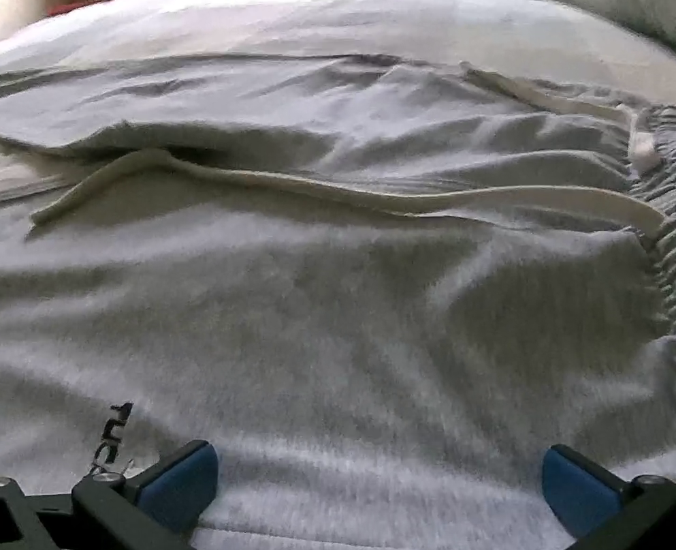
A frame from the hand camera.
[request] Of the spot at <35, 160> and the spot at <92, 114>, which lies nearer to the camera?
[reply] the spot at <35, 160>
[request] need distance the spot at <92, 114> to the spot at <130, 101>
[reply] 0.038 meters
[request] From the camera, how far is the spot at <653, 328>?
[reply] 0.162 meters
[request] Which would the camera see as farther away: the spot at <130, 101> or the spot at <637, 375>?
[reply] the spot at <130, 101>
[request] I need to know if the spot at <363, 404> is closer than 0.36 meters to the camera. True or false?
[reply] true
